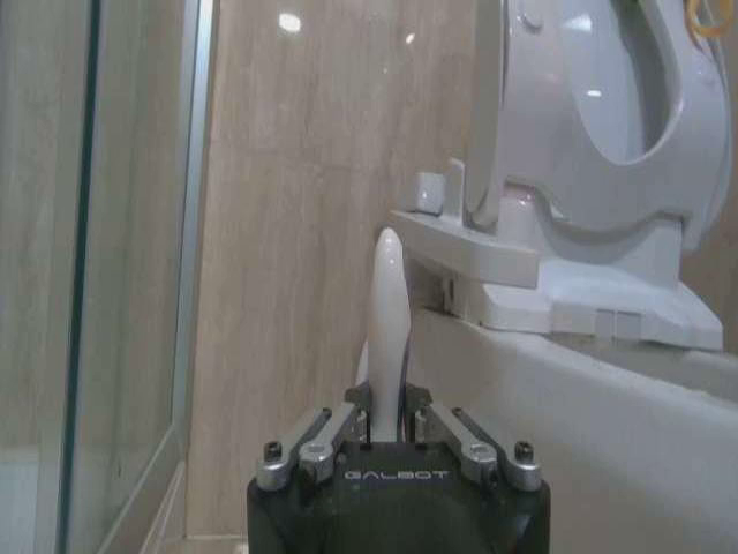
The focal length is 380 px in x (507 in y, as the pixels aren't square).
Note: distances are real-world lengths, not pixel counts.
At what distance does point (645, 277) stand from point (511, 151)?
278 mm

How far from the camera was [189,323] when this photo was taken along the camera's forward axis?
767mm

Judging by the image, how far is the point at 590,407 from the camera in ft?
1.002

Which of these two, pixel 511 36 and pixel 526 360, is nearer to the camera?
pixel 526 360

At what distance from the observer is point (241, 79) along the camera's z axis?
0.795 m

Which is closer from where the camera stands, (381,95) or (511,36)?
(511,36)

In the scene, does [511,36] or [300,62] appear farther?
[300,62]

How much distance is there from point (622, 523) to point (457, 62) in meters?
0.797

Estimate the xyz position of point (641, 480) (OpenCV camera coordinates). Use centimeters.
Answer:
(19.6, 10.9, 26.7)

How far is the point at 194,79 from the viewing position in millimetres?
772

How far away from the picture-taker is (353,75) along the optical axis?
838 mm

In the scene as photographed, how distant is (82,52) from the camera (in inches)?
12.18

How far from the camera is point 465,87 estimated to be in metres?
0.883

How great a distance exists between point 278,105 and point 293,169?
0.352 feet

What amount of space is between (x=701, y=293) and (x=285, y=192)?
977mm

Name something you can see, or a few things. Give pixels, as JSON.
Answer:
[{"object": "brush", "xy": [389, 304]}]

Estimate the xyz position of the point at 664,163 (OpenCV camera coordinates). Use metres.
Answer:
(0.442, -0.132, 0.554)

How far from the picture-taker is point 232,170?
79.3 centimetres
